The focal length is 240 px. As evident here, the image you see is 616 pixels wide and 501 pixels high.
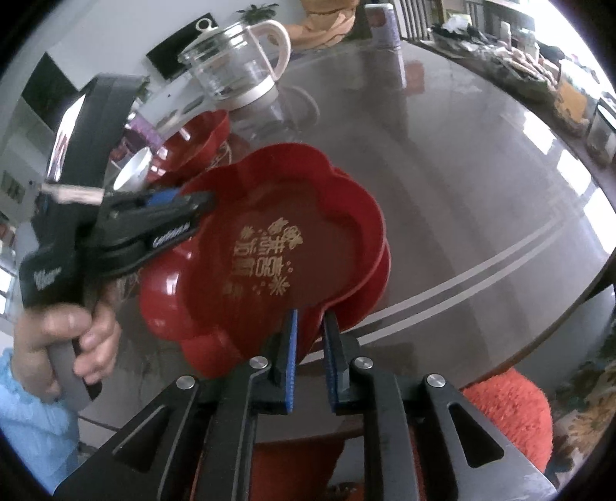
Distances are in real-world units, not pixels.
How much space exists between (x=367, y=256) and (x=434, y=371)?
99 mm

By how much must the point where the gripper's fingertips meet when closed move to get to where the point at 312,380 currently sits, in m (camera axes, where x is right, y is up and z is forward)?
(0.005, -0.058, 0.033)

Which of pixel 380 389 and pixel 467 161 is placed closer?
pixel 380 389

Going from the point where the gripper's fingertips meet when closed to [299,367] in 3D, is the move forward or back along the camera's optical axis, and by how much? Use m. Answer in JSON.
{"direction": "forward", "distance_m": 0.041}

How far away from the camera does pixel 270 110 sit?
361mm

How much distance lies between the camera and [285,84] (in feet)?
1.325

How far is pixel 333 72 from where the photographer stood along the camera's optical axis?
1.215 ft

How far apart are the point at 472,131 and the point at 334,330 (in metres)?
0.289

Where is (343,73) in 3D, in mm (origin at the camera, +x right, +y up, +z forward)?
(76, 353, 357)

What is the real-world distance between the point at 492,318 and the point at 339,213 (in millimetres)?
146

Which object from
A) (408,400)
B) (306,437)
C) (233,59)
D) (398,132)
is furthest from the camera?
(233,59)

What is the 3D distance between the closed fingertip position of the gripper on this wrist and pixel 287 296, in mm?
32

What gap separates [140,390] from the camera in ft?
0.672

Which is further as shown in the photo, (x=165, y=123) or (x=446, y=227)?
(x=165, y=123)

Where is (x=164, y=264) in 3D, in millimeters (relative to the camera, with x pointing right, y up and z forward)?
(-120, -8, 179)

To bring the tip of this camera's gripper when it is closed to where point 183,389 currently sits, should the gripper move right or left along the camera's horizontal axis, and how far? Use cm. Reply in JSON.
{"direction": "left", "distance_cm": 4.2}

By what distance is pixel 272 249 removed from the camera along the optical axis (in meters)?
0.178

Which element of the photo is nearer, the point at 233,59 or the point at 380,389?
the point at 380,389

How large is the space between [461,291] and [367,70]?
0.421 metres

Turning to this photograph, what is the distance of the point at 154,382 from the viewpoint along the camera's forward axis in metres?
0.204

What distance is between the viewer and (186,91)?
2.036 metres

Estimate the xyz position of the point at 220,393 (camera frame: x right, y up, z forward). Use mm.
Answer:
(-29, -48, 69)

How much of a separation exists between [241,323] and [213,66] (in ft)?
1.484

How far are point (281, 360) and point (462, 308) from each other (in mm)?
143

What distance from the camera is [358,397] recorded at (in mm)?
67

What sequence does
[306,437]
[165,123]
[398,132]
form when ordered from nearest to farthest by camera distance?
1. [306,437]
2. [398,132]
3. [165,123]

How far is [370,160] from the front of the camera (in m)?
0.236
